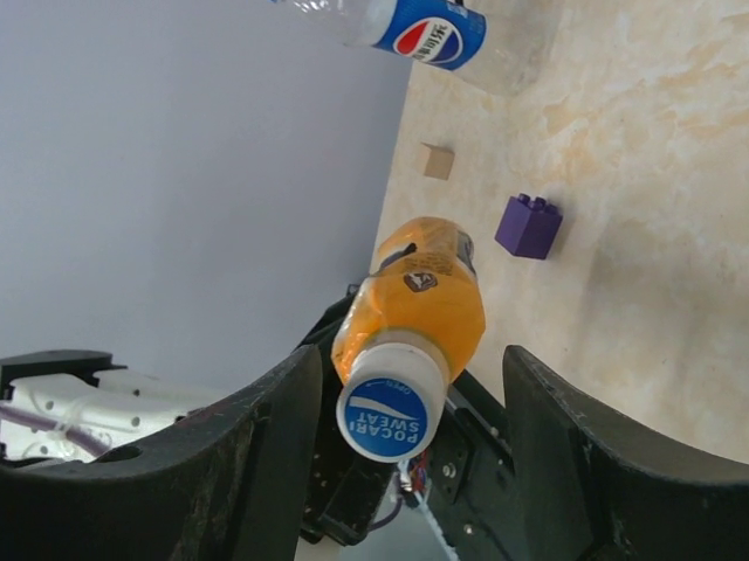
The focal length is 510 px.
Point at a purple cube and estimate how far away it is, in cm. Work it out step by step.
Position in the image: (530, 219)
Edges: (517, 256), (540, 197)
Size in the image = √((540 - 517)² + (256 - 197)²) = 63 px
Physical size ≈ 4.8 cm
Distance = focal length × physical size / size in the image = 510 × 4.8 / 63 = 38.9 cm
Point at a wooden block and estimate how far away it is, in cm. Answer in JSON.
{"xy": [434, 157], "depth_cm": 54.1}
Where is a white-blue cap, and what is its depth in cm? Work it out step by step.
Position in the image: (393, 396)
Edges: (371, 459), (411, 345)
Size in the image = √((411 - 371)² + (459 - 345)²) = 121 px
Physical size ≈ 3.5 cm
Distance = focal length × physical size / size in the image = 510 × 3.5 / 121 = 14.8 cm
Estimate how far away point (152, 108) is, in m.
0.605
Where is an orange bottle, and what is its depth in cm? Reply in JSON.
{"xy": [406, 339], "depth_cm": 16.5}
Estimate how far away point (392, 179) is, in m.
0.691
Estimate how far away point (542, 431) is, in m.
0.100
